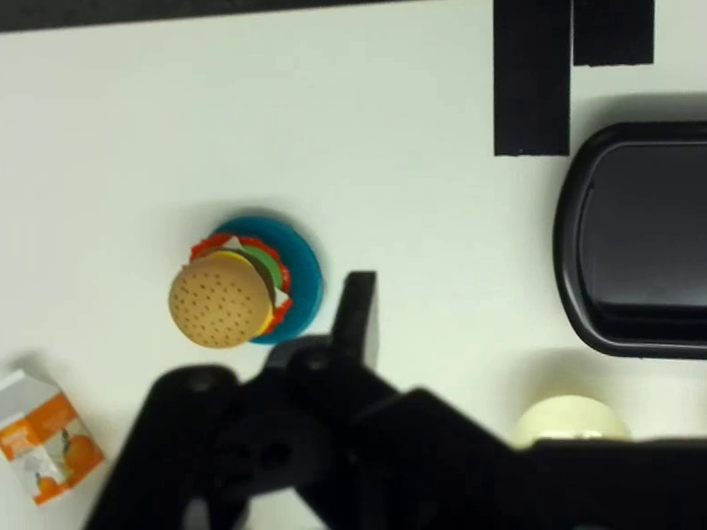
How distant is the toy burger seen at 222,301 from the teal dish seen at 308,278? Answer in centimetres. 6.8 cm
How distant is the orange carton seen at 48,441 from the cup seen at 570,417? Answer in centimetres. 40.5 cm
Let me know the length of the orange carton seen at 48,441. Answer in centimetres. around 11.1 cm
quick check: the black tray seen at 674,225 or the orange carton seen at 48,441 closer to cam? The black tray is closer.
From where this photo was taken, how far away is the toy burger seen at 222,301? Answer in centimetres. It's roughly 43.7 cm from the lens.
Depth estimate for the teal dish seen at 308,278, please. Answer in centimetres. The camera is 48.3 cm from the teal dish seen at 308,278.
